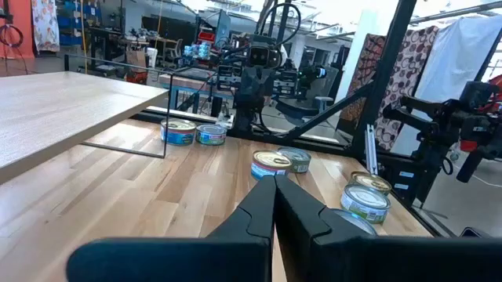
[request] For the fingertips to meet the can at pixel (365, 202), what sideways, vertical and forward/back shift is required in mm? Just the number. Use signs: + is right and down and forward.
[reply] (190, 198, 293)
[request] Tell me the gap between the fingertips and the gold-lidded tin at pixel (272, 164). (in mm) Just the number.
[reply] 433
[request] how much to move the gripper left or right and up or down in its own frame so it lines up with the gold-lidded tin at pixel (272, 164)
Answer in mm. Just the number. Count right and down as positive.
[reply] (31, 170)
